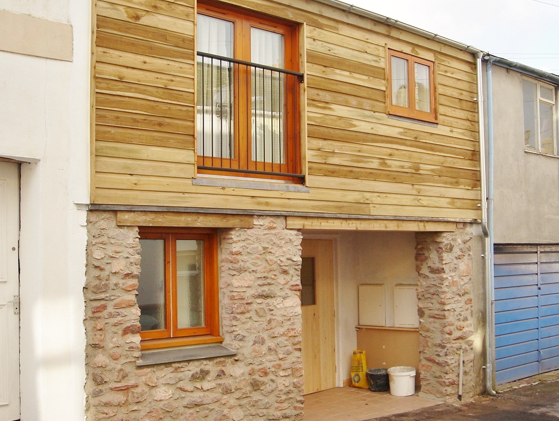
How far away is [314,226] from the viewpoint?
7206 millimetres

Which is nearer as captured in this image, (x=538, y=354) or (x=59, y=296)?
(x=59, y=296)

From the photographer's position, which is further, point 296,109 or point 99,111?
point 296,109

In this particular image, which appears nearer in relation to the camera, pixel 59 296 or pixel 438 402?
pixel 59 296

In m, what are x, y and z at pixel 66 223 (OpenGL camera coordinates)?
(-1.90, -0.11, -5.44)

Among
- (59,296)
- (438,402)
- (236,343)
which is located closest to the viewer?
(59,296)

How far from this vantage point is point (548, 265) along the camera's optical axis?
36.6 feet

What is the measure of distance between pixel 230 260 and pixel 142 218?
110cm

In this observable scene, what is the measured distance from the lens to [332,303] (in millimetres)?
9536

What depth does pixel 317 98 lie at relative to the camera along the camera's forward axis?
736cm

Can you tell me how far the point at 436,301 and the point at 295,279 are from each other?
2.77m

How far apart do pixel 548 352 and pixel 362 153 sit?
5.82 metres

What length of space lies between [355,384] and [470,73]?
5.06m

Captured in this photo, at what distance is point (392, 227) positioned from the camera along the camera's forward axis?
8.10 meters

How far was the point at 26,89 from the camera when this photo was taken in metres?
5.30

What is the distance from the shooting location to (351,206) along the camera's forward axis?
24.9 feet

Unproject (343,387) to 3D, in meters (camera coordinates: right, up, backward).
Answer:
(0.99, -2.73, -9.46)

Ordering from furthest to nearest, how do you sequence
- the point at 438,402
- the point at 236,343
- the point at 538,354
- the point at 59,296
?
the point at 538,354
the point at 438,402
the point at 236,343
the point at 59,296

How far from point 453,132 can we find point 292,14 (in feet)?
10.6

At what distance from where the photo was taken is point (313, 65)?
7343mm

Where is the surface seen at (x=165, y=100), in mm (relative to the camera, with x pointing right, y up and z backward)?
(-1140, 1096, -6119)

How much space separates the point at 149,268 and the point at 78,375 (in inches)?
52.1

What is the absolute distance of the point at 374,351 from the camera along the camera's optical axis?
9588 mm
